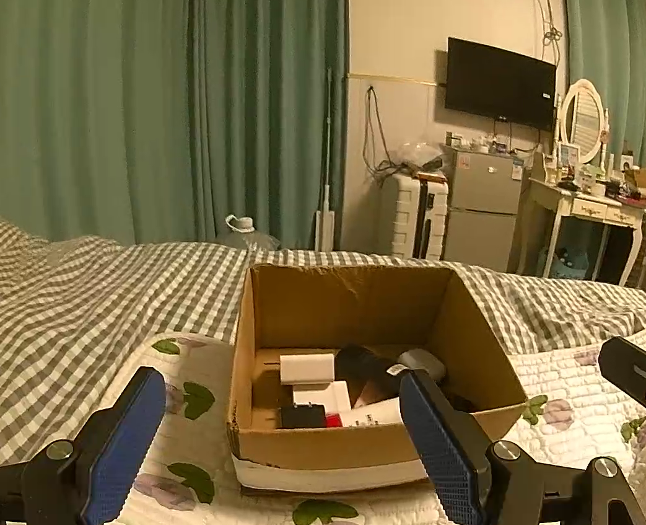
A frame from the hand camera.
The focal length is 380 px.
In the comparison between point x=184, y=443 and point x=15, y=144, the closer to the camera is point x=184, y=443.
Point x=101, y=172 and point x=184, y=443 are 1278 mm apart.
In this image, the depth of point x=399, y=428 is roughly 219 mm.
